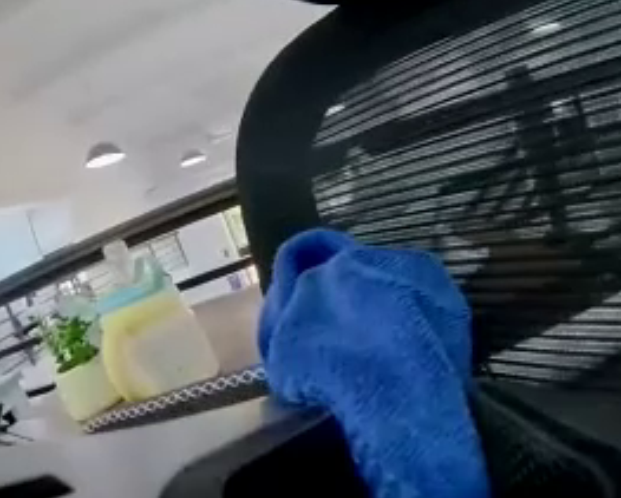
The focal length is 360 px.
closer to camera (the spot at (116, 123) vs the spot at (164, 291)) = The spot at (164, 291).
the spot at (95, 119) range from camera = 5.3 m.
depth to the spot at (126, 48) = 4.2 m.
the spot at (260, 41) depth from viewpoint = 4.7 m.
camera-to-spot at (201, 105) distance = 5.7 m.
